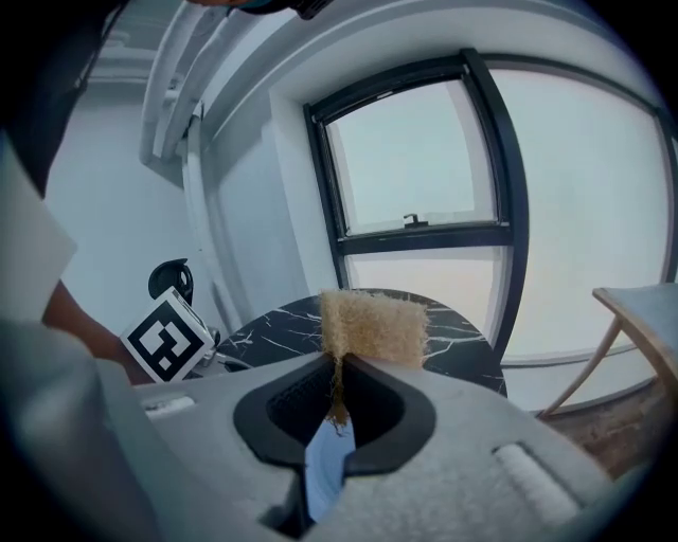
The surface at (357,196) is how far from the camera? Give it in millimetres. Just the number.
871

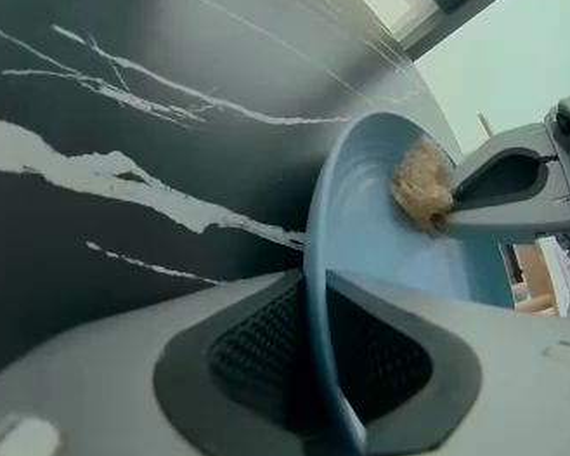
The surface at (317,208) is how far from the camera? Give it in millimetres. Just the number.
115

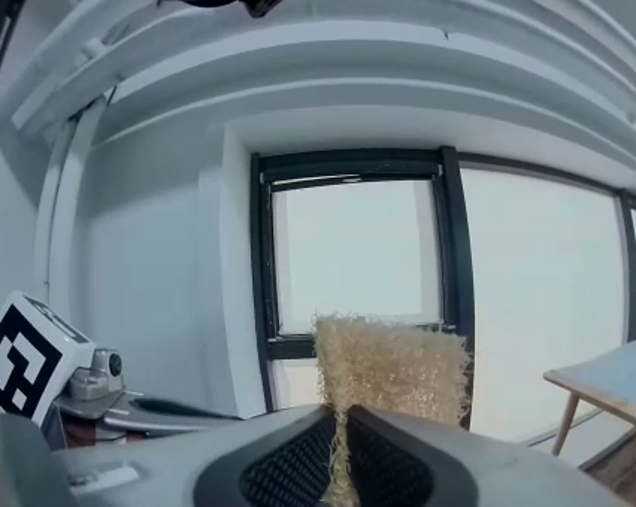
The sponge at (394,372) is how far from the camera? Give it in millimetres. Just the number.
91

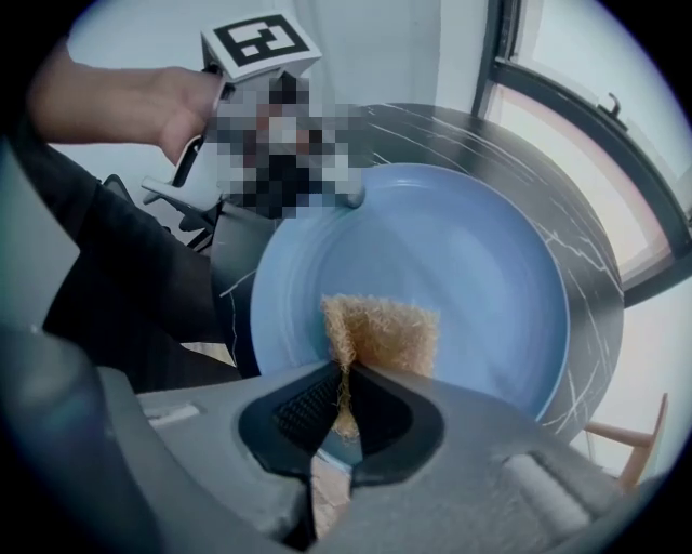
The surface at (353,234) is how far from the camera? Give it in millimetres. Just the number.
154

